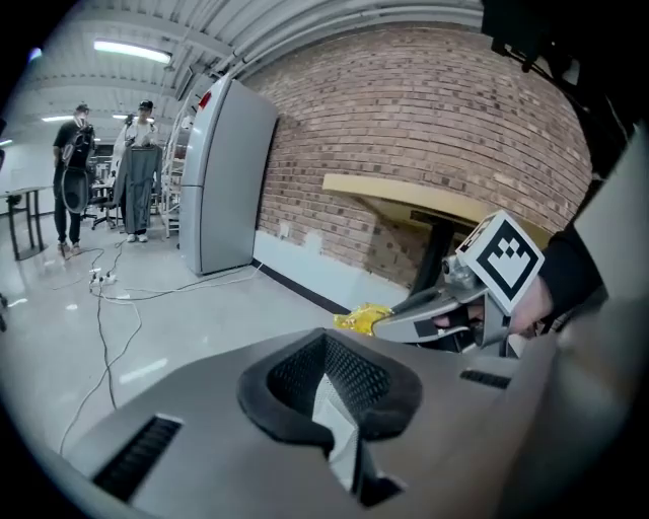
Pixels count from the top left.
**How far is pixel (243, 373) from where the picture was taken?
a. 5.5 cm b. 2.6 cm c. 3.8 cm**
a.

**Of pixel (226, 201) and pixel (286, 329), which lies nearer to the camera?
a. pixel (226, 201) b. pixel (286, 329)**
b.

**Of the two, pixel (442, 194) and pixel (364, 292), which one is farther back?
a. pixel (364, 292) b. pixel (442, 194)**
a.

